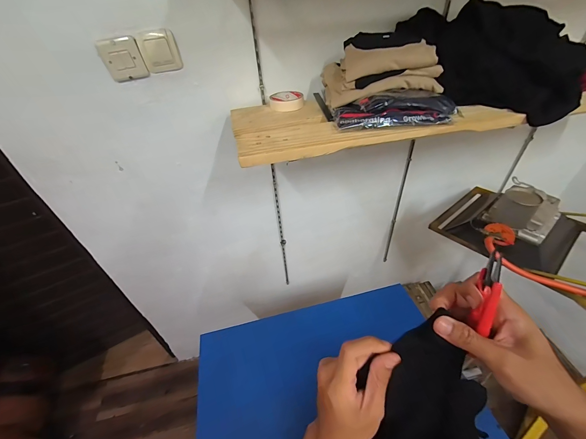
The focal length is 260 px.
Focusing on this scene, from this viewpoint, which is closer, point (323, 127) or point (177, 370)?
point (323, 127)

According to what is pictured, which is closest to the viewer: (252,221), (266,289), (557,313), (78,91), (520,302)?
(78,91)

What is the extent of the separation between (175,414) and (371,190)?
1.52 meters

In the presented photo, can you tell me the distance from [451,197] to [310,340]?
0.88 metres

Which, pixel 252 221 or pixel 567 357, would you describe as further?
pixel 567 357

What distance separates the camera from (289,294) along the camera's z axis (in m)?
1.32

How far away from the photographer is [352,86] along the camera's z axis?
56.3 centimetres

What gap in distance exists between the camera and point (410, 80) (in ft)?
1.82

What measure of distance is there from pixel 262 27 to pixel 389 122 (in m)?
0.38

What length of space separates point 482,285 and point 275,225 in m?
0.81

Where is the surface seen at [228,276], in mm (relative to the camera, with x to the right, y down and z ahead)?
(-295, 259, 1191)

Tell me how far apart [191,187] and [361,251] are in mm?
836

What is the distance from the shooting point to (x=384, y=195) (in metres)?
1.07

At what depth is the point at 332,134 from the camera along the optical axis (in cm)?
52.0

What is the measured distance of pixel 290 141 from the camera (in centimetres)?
51.3

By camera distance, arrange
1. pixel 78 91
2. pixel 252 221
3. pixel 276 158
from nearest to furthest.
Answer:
pixel 276 158 < pixel 78 91 < pixel 252 221

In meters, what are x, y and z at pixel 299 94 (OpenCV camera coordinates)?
(0.019, -0.324, 0.676)

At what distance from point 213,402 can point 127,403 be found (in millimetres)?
1110

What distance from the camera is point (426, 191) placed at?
3.952 ft

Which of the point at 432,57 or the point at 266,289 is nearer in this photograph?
the point at 432,57

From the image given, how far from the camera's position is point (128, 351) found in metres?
1.67

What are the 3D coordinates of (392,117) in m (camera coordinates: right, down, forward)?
(0.199, -0.205, 0.523)

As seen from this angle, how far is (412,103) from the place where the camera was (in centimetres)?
52.8
